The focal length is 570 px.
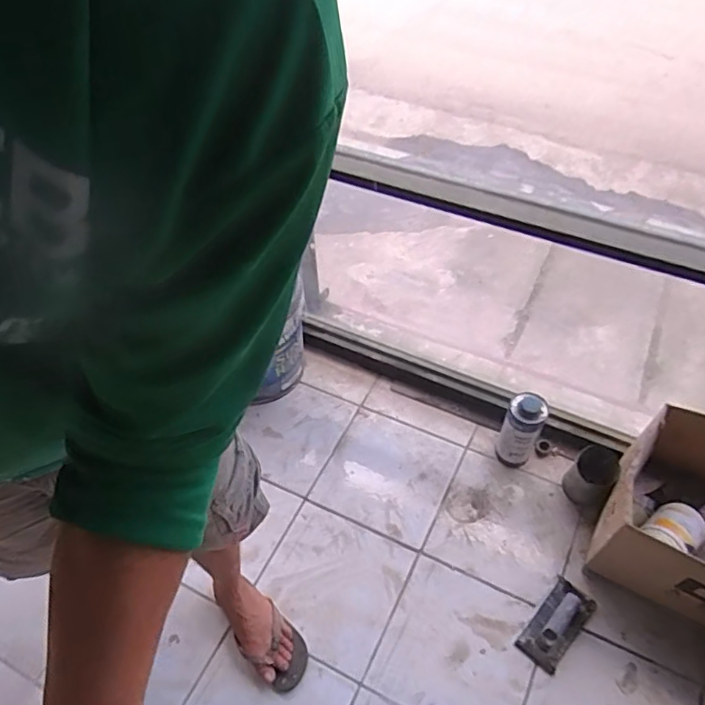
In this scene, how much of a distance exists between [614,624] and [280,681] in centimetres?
70.1

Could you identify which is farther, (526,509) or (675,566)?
(526,509)

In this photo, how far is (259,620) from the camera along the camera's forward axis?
113.2 cm

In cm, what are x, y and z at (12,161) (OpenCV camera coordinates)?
(-10.9, -6.1, 18.5)

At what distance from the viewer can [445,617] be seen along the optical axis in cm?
117.0

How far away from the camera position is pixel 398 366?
161.2 centimetres

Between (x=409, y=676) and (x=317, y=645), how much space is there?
19.9 centimetres

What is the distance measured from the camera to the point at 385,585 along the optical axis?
1225 millimetres

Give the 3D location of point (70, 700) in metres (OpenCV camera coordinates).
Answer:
(-0.173, 0.213, 0.328)

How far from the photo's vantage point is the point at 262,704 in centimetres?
108.1

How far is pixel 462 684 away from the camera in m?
1.089

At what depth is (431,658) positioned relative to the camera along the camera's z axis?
3.681ft

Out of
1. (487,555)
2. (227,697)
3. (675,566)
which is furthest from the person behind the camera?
(487,555)

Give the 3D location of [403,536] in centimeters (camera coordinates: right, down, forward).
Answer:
(12.1, 43.5, 130.2)

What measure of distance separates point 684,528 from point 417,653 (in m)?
0.602

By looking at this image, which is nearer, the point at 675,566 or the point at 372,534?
the point at 675,566

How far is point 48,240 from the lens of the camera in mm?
197

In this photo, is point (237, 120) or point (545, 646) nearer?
point (237, 120)

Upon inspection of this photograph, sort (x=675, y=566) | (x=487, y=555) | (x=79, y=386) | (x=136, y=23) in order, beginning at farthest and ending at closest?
(x=487, y=555), (x=675, y=566), (x=79, y=386), (x=136, y=23)

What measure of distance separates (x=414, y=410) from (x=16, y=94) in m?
1.412

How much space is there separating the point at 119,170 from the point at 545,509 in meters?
1.335

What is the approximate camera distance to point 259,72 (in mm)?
188

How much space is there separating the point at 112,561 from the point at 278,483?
107.8 cm
